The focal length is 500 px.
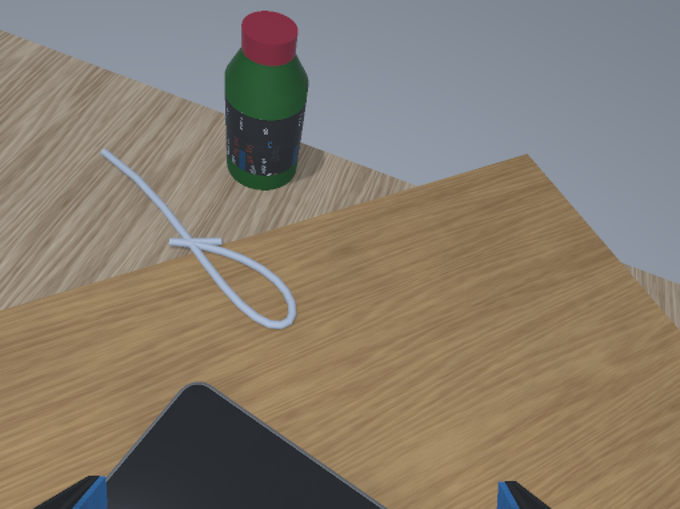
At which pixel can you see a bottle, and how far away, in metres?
(264, 103), 0.282 metres

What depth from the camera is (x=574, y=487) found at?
10.51 inches

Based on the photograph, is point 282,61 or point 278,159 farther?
point 278,159

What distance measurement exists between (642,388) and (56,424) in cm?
32.6

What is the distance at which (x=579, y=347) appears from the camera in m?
0.32

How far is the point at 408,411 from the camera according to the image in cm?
27.4

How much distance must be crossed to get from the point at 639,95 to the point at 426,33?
3.141ft

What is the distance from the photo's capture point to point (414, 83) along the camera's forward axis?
6.400ft

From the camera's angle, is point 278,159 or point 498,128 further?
point 498,128

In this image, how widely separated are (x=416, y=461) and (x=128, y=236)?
21.1cm

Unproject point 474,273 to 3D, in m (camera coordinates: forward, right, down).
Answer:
(0.333, 0.089, 0.013)

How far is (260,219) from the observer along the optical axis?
12.97 inches

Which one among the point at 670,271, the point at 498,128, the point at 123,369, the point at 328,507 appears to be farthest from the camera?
the point at 498,128

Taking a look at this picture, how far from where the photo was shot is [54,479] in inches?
9.03

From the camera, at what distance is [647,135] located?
6.630 ft

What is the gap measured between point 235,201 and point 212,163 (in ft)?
0.12

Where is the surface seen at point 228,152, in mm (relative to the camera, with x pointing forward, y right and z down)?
(331, -73, -67)

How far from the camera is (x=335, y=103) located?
1.81 metres
